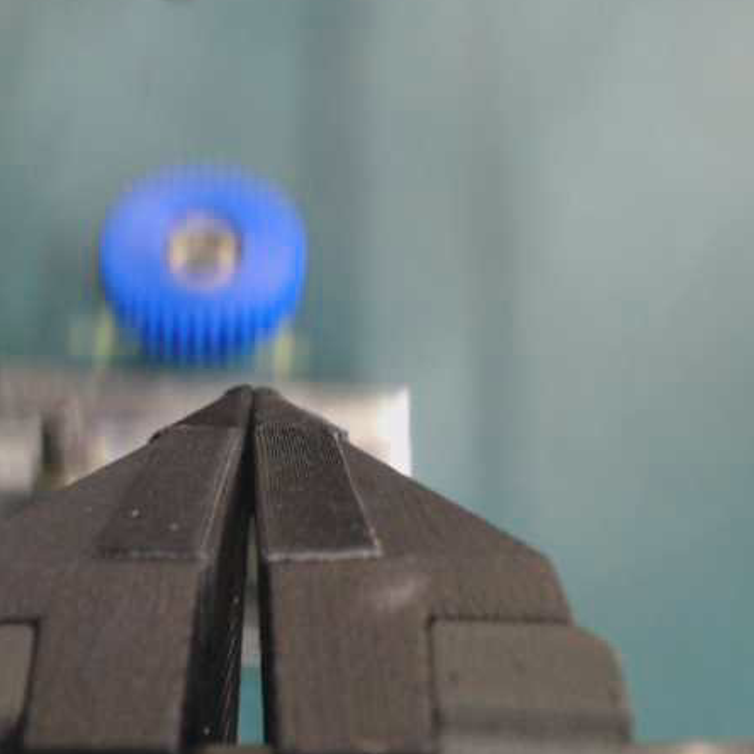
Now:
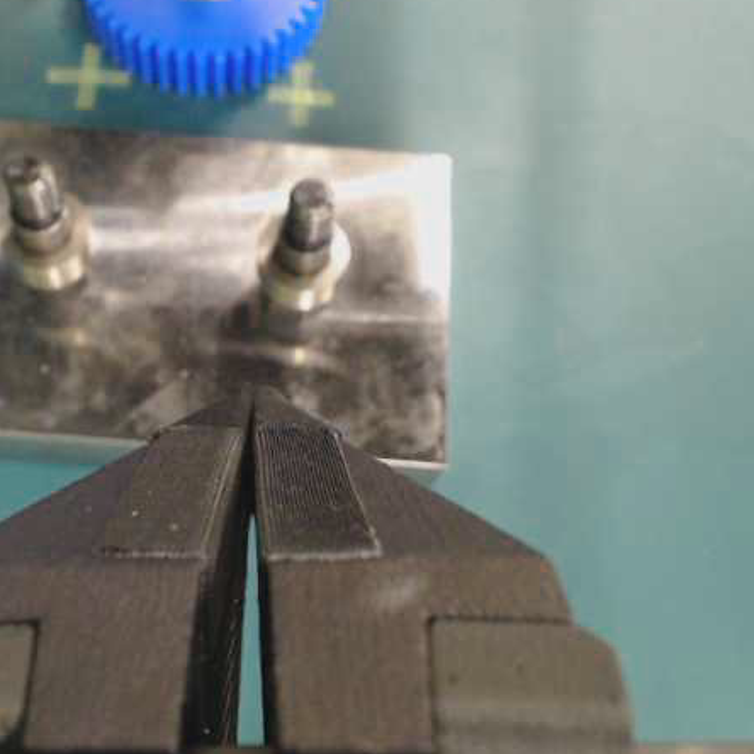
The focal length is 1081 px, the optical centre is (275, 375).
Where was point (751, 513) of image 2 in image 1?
[680, 701]
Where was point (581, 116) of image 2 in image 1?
[517, 363]
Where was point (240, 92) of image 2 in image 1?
[231, 352]
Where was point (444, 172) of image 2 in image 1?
[401, 408]
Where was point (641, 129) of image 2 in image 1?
[567, 373]
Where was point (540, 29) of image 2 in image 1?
[480, 293]
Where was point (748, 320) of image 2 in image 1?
[667, 532]
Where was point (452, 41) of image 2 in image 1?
[407, 303]
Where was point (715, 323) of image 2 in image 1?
[639, 535]
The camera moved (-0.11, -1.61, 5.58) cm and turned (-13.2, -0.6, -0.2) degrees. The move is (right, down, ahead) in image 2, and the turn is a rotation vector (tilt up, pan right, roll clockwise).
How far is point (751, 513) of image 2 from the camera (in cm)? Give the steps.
Match in image 1: (680, 701)
Lens distortion: small
Corrected for the turn = (680, 701) rotated by (13.2, 0.6, 0.2) degrees = (675, 445)
Parallax in x = 675 - 751 = -76 px
Pixels from centre = 675 - 275 = 400 px
Depth = (focal length × move right - pixels from centre × move ahead) / parallax = (1081 × (-0.11) - 400 × 5.58) / (-76) = (-118.91 - 2232) / (-76) = -2350.91 / (-76) = 30.9 cm
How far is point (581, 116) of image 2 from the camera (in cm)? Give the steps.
Match in image 1: (517, 363)
Lens distortion: small
Corrected for the turn = (517, 363) rotated by (13.2, 0.6, 0.2) degrees = (537, 109)
Parallax in x = 537 - 581 = -44 px
Pixels from centre = 537 - 275 = 262 px
Depth = (focal length × move right - pixels from centre × move ahead) / parallax = (1081 × (-0.11) - 262 × 5.58) / (-44) = (-118.91 - 1461.96) / (-44) = -1580.87 / (-44) = 35.9 cm
